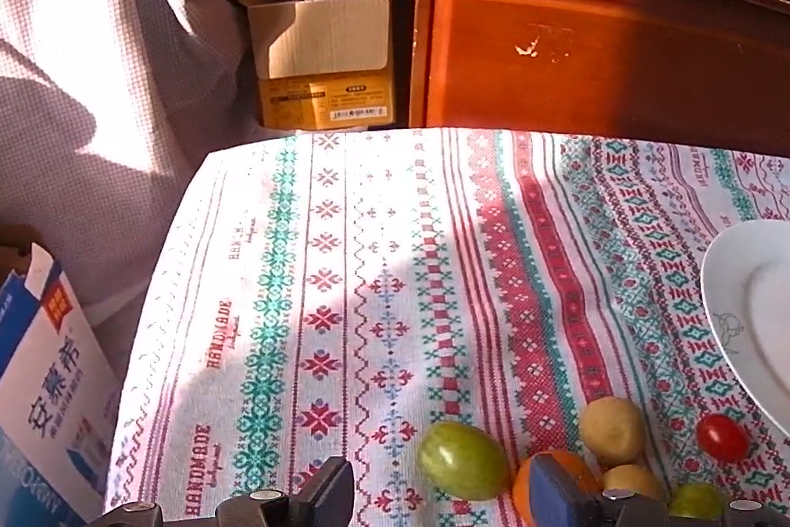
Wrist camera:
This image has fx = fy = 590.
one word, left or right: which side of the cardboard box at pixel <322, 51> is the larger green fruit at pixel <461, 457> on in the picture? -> right
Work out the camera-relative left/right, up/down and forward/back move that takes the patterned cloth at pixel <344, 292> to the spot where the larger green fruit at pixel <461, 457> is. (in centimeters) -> right by 5.7, down by 6.6, back by 8.3
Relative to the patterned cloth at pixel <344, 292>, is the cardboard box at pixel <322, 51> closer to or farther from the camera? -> farther
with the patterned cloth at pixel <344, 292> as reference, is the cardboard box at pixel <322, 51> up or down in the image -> up
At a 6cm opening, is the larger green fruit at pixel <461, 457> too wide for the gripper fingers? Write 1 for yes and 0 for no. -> 0
